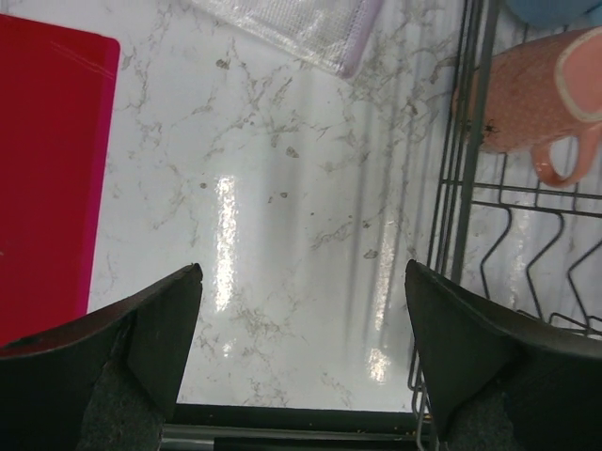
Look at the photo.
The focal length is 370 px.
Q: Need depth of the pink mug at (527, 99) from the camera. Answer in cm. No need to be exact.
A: 20 cm
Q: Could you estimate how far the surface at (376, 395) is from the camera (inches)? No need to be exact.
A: 13 in
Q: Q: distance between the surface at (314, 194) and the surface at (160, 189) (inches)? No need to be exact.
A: 5 in
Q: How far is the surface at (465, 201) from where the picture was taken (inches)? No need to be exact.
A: 7 in
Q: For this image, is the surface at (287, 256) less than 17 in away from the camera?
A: yep
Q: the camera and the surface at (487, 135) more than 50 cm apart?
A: nope
